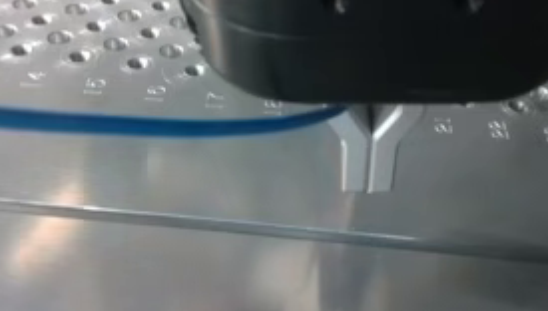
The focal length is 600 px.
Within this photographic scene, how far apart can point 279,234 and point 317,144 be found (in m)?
0.039

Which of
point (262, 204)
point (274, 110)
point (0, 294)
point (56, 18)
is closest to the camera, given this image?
point (0, 294)

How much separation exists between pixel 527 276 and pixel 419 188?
4.0 centimetres

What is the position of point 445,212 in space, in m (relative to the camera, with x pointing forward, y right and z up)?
(0.178, 0.051, -0.017)

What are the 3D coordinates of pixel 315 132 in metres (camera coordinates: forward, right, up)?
(0.200, 0.014, 0.008)

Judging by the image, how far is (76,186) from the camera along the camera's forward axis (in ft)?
0.577

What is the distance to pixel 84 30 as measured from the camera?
0.232 meters

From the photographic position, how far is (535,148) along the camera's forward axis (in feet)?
0.662

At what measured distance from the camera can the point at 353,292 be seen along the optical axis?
0.510ft

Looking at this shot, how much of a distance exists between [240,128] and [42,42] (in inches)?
3.24

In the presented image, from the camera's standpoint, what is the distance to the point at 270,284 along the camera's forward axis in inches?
6.14

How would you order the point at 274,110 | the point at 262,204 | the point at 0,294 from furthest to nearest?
the point at 274,110 > the point at 262,204 > the point at 0,294

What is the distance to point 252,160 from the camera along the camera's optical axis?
188 mm

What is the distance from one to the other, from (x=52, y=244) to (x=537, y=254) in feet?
0.432

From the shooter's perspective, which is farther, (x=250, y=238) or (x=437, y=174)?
(x=437, y=174)

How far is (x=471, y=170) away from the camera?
0.191 m

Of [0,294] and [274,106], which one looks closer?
[0,294]

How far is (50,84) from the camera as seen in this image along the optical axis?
0.207 m

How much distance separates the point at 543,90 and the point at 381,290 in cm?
11.9

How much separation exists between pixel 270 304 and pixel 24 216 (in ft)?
0.229

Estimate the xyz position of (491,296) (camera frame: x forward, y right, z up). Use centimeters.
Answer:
(15.7, 5.7, -3.7)

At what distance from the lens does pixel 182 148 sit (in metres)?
0.190
